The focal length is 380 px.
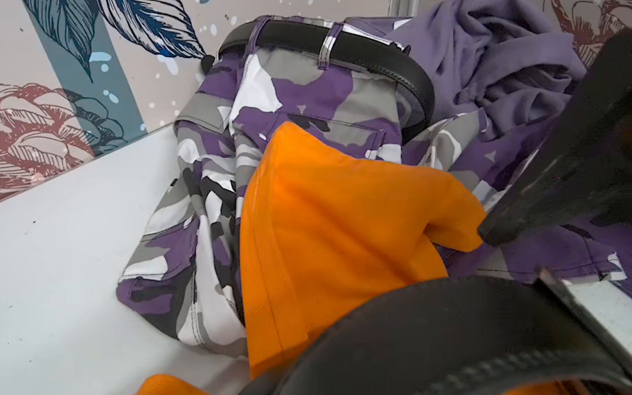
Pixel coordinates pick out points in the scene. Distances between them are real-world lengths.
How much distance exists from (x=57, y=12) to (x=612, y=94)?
1.808 ft

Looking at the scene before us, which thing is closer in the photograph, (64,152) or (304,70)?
(304,70)

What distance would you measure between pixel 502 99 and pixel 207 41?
0.424 meters

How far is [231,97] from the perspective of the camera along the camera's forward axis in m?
0.517

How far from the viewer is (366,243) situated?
293mm

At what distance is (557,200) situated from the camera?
0.168 meters

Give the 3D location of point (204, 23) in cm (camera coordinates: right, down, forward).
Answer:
(-17.6, -25.2, 58.8)

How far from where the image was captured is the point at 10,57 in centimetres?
43.0

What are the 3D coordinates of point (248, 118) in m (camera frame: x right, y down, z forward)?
(-0.083, -0.088, 0.456)

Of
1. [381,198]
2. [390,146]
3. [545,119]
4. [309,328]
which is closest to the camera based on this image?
[309,328]

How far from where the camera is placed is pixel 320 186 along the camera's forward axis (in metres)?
0.324

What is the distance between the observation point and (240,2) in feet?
2.017

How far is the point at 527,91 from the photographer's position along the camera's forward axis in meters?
0.484

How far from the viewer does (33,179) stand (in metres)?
0.496

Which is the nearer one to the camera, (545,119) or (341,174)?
(341,174)

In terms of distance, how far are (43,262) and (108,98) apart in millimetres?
256

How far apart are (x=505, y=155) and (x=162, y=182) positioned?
0.387 m

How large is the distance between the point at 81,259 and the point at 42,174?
0.700ft

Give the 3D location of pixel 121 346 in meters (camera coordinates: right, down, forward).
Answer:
(-0.172, 0.124, 0.308)

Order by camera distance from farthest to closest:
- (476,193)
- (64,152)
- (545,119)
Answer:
(64,152)
(545,119)
(476,193)

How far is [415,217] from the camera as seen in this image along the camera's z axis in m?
0.301

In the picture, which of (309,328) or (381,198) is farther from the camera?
(381,198)

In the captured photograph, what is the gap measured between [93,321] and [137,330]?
0.047m
